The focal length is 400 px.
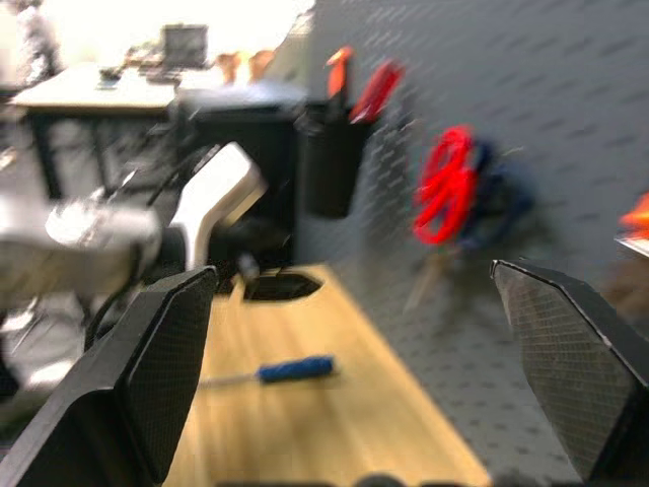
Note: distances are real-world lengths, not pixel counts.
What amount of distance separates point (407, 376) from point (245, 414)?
0.184m

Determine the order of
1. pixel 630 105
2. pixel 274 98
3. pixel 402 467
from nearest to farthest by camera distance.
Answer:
pixel 630 105, pixel 402 467, pixel 274 98

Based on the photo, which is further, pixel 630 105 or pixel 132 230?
pixel 132 230

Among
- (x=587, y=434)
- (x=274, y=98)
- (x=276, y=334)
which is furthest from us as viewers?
(x=274, y=98)

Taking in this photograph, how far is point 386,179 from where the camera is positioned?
17.82 inches

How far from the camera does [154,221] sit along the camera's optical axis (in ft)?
1.002

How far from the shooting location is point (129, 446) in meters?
0.064

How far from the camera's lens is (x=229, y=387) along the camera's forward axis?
1.459 feet

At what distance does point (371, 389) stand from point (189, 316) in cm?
40.5

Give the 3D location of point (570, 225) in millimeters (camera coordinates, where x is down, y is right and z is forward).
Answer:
(-11, 161, 256)

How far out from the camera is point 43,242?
0.257 meters

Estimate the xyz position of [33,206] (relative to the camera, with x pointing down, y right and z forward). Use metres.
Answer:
(-0.025, -0.193, 0.267)

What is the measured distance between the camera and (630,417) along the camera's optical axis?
0.202 feet

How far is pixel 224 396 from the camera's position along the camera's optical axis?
1.419 feet

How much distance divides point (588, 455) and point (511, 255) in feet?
0.820

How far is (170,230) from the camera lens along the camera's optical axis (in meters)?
0.309

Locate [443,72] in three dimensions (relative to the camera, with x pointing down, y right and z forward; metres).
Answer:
(-0.150, 0.109, 0.351)

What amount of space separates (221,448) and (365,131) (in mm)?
345

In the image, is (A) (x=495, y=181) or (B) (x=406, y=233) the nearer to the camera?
(A) (x=495, y=181)

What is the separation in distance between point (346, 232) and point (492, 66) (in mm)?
316

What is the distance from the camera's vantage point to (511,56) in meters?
0.286

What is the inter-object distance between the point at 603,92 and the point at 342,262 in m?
0.413
